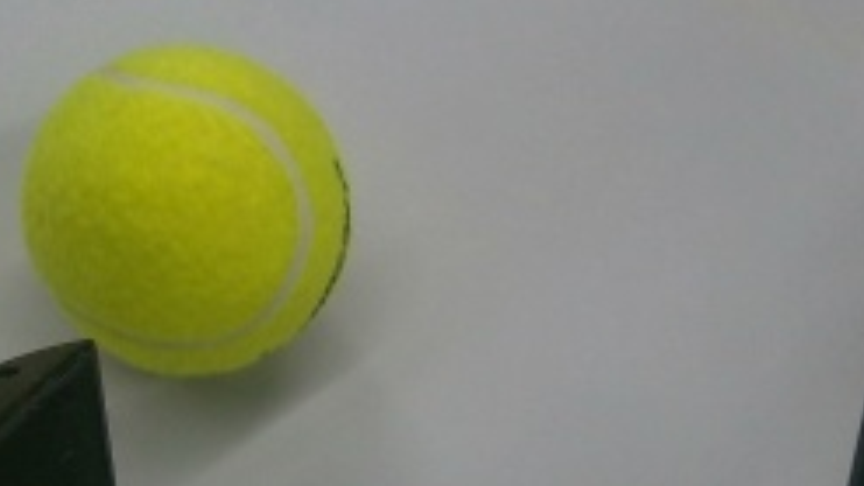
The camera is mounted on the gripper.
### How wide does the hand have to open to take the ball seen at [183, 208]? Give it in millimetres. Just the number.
60

